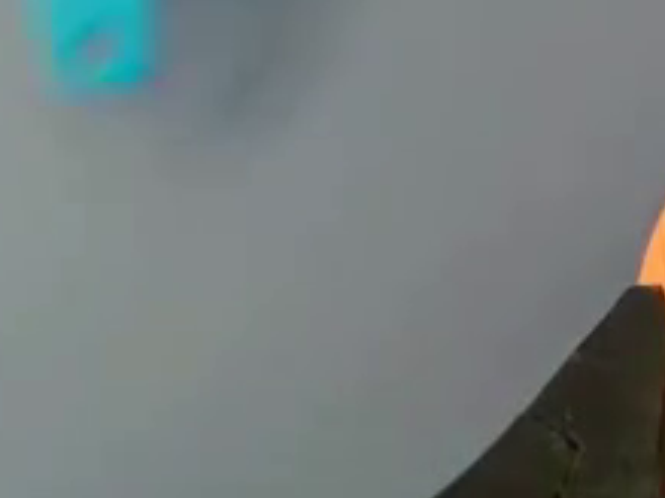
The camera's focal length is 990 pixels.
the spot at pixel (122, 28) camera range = 29.9 cm
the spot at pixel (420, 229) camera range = 28.2 cm
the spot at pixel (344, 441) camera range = 28.6 cm
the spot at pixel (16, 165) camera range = 33.2 cm
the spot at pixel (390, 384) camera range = 28.2 cm
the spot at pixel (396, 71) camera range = 29.2 cm
